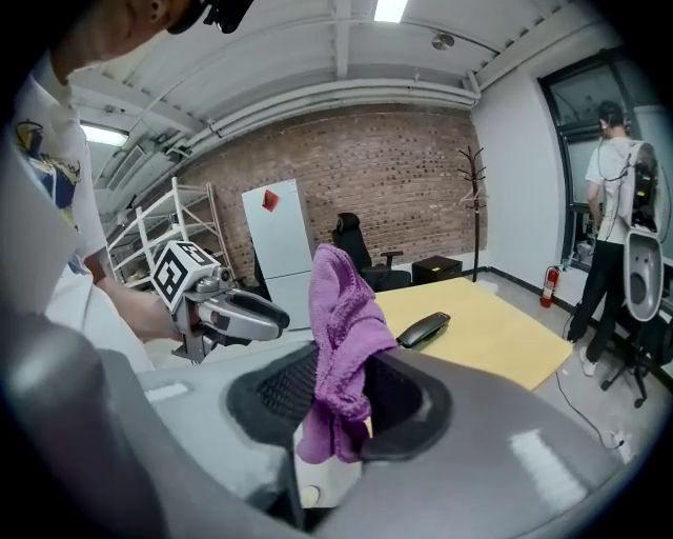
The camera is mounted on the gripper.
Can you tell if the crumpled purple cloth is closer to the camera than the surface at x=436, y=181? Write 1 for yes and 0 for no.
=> 1
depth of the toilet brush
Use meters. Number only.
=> No toilet brush visible.
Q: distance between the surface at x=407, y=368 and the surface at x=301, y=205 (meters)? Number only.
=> 1.48
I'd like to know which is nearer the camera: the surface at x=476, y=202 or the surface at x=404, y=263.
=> surface at x=476, y=202
